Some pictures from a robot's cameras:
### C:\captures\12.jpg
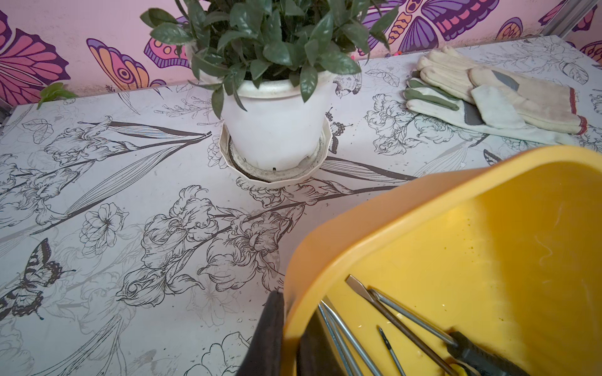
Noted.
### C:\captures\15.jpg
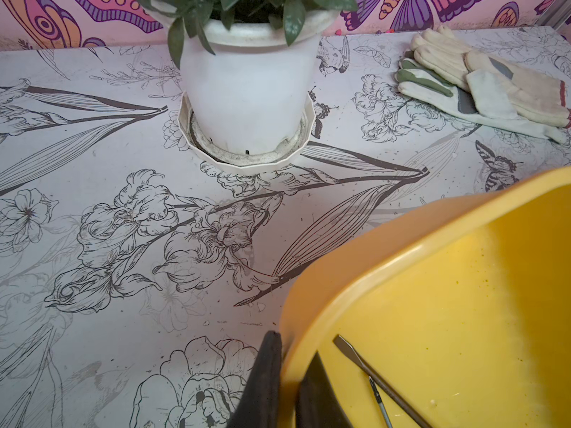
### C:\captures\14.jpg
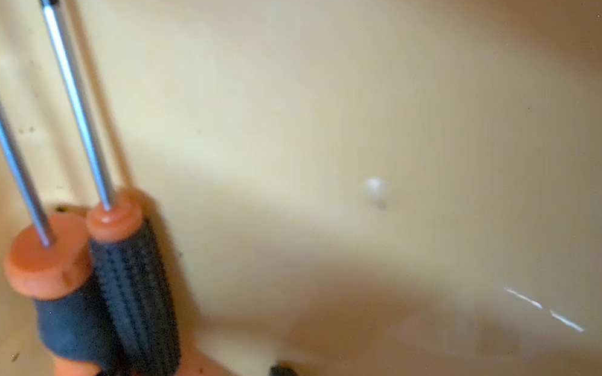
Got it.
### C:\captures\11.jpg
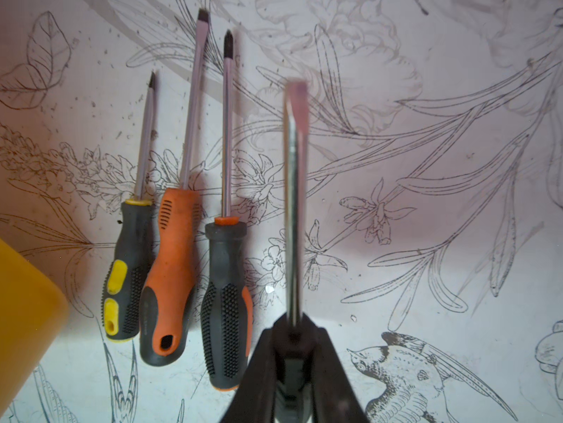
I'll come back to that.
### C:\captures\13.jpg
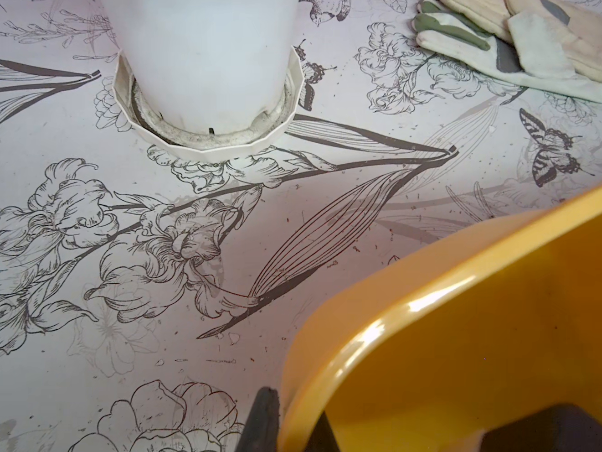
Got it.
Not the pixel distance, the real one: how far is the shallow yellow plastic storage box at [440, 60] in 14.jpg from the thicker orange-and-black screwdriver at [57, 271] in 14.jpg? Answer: Approximately 0.079 m.
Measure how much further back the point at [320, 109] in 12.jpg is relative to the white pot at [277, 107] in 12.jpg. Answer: Approximately 0.040 m.
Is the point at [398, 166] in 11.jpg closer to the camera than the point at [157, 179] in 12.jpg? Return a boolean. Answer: True
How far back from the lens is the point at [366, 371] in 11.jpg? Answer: Approximately 0.164 m.
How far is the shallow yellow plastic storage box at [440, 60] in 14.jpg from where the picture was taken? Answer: Approximately 0.063 m.
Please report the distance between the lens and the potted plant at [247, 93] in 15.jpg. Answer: Approximately 0.206 m.
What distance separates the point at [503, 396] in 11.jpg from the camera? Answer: Approximately 0.156 m.
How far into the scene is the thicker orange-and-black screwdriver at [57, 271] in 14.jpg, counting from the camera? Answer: Approximately 0.078 m.
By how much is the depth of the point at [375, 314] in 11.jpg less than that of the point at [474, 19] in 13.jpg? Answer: 0.201 m.
